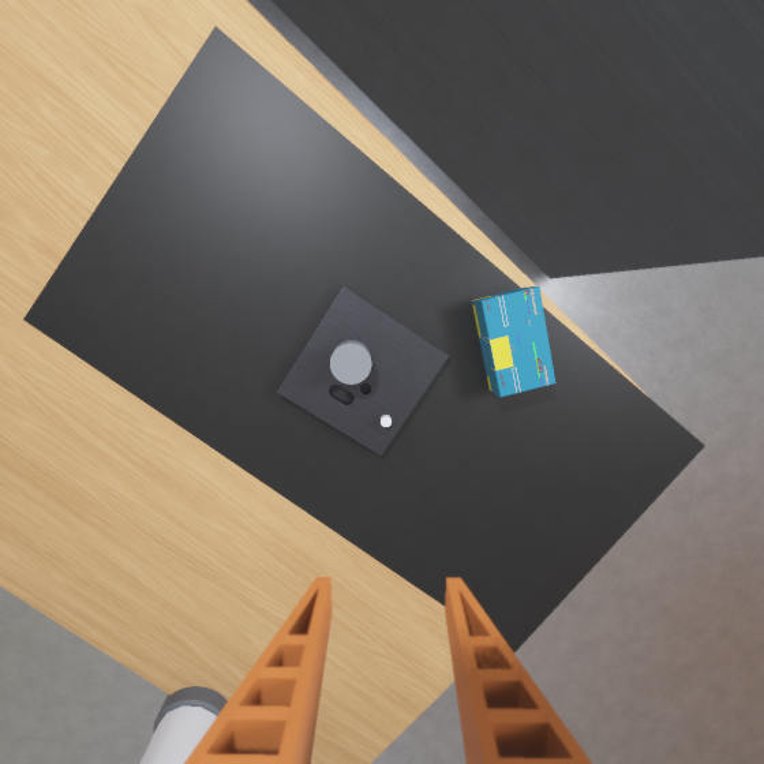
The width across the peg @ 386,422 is 1.2 cm.
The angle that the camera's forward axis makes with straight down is 11°.
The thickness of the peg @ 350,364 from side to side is 4.1 cm.
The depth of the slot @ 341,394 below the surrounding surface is 1.3 cm.
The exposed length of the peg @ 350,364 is 3.3 cm.
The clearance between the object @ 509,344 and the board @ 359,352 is 3.7 cm.
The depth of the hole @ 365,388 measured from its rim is 1.0 cm.
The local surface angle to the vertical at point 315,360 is 90°.
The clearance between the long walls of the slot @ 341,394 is 1.5 cm.
